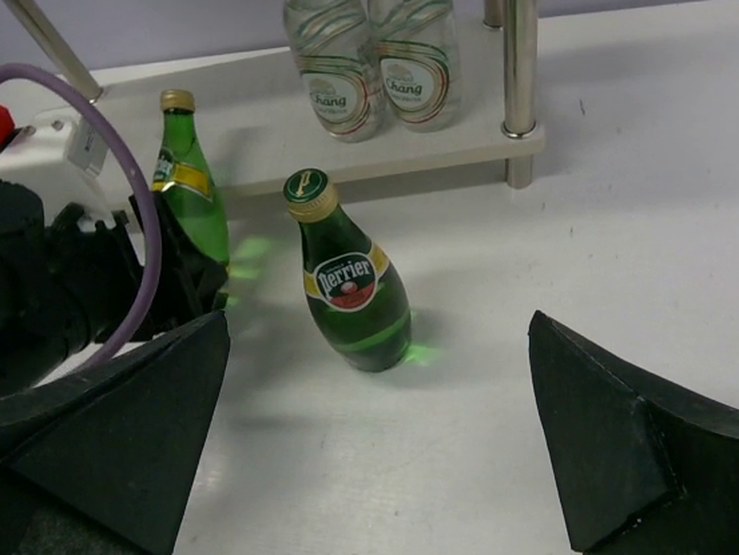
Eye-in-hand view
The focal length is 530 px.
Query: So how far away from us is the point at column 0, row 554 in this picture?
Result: 72 mm
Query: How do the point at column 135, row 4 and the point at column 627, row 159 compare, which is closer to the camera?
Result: the point at column 627, row 159
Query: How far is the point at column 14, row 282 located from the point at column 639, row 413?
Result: 261 mm
